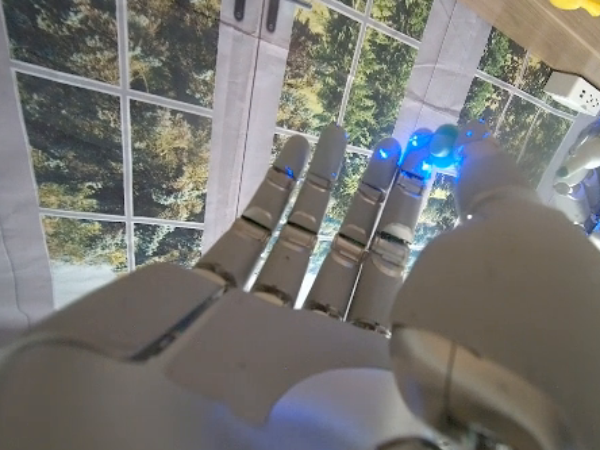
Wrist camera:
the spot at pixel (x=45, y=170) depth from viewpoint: 0.54 m
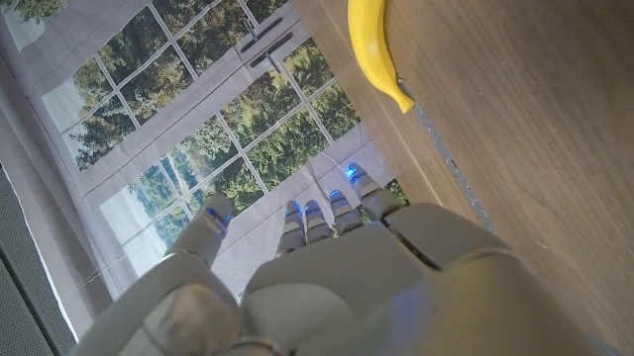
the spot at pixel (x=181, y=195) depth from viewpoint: 0.58 m
